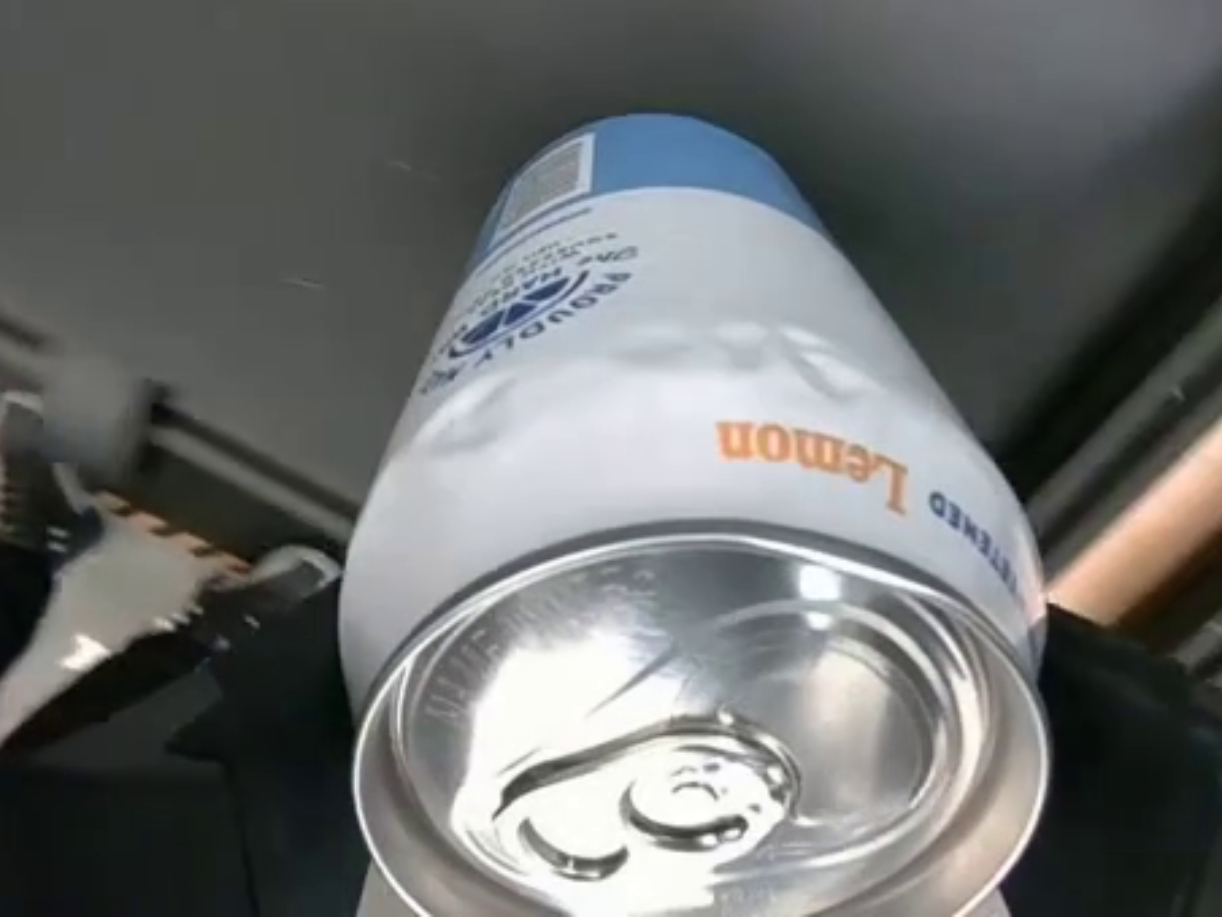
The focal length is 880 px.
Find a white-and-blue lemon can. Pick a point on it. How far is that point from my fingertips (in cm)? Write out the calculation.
Where the fingertips would meet: pixel (671, 584), depth ≈ 10.9 cm
White-and-blue lemon can: pixel (693, 593), depth ≈ 6.9 cm
Ahead = object depth − fingertip depth = 6.9 − 10.9 = -4.0 cm
Right of the fingertips ≈ -0.2 cm
Down from the fingertips ≈ -0.6 cm
Straight-line distance = √(ahead² + right² + down²) = √((-4.0)² + (-0.2)² + (-0.6)²) = 4.0 cm
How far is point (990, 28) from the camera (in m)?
0.170
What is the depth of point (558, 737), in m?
0.075
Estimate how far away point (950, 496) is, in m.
0.074
